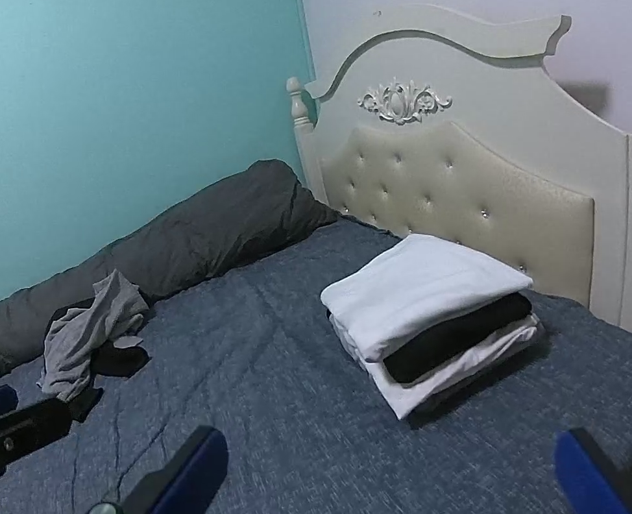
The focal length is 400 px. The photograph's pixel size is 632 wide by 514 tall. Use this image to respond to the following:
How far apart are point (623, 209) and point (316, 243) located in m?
0.934

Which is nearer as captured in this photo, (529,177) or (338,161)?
(529,177)

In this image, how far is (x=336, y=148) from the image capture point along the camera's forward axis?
4.427 feet

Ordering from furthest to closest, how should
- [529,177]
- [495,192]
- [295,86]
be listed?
[295,86], [495,192], [529,177]

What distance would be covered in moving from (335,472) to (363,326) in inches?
7.92

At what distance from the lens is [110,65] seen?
127.0 cm

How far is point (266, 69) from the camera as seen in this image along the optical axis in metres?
1.489

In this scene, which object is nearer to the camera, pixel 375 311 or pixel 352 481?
pixel 352 481

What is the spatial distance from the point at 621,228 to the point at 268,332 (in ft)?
2.461

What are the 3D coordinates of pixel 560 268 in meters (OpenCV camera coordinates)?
(0.440, 0.009, 0.631)

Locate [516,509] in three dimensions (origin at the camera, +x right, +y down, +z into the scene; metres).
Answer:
(0.208, 0.270, 0.328)

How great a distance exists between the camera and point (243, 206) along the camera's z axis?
1325 millimetres

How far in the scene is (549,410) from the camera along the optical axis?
0.431m

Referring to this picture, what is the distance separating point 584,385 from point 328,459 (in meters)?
0.376

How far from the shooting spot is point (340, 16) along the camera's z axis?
122.1 centimetres

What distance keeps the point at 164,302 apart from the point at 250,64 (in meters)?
0.949

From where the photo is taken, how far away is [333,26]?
1.283 meters

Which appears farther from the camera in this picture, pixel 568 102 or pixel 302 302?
pixel 302 302

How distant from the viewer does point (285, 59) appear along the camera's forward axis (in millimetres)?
1504

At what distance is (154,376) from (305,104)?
1.167m

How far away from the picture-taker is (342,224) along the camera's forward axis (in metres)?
1.362

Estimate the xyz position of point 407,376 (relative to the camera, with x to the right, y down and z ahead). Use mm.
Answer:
(119, 157, 502)

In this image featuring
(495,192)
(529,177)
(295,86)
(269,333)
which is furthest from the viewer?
(295,86)
